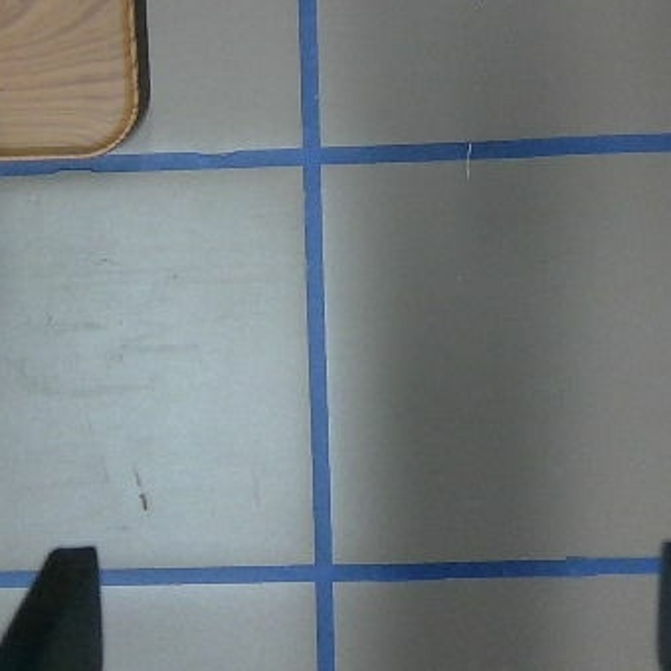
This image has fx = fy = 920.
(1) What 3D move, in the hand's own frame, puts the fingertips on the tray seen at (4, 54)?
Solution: 7.1 in to the left, 4.8 in up, 14.4 in forward
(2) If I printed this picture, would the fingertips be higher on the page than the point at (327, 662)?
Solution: yes
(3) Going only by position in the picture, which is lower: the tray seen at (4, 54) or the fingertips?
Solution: the fingertips
